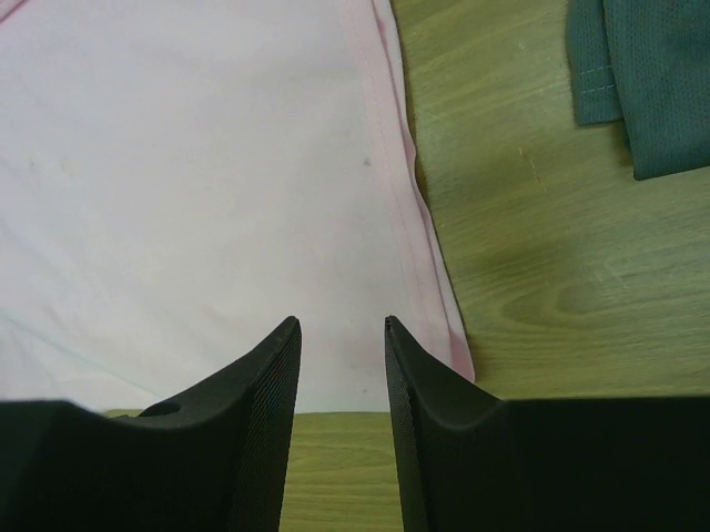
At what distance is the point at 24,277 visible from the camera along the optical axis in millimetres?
328

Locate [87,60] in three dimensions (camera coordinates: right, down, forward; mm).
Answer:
(-161, -123, 255)

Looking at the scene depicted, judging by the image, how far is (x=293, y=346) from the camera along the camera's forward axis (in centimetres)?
13.1

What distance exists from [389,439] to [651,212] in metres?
0.17

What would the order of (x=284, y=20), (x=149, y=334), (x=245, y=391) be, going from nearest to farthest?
1. (x=245, y=391)
2. (x=284, y=20)
3. (x=149, y=334)

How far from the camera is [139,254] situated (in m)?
0.28

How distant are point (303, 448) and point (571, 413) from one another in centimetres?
26.3

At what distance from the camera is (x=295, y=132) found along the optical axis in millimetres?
215

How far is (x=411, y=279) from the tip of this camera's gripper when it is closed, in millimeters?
73

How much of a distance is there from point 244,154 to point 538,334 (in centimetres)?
17.1

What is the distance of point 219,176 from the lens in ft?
0.79

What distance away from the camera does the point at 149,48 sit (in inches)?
9.27

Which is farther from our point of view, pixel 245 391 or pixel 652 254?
pixel 652 254

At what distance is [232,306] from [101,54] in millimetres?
165

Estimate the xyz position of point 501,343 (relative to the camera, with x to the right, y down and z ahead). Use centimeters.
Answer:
(6.8, 3.5, 20.4)

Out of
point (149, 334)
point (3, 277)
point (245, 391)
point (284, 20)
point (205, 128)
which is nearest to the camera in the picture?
point (245, 391)

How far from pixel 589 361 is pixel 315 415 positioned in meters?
0.15

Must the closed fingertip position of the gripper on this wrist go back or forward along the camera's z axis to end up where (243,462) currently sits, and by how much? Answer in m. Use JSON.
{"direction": "back", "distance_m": 0.072}

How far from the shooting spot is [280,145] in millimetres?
221

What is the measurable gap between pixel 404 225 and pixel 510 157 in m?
0.06

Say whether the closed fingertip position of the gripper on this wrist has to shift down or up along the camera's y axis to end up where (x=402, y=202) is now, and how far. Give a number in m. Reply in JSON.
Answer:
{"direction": "up", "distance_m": 0.050}

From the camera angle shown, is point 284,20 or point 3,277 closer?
point 284,20

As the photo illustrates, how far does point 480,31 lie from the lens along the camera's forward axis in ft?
0.57

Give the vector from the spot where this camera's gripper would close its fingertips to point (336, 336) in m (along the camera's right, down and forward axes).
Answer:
(-0.006, 0.018, 0.089)

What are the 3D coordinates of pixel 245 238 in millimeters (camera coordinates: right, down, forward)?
(-63, -17, 244)

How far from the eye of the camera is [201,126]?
23.5 centimetres

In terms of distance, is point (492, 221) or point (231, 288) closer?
point (492, 221)
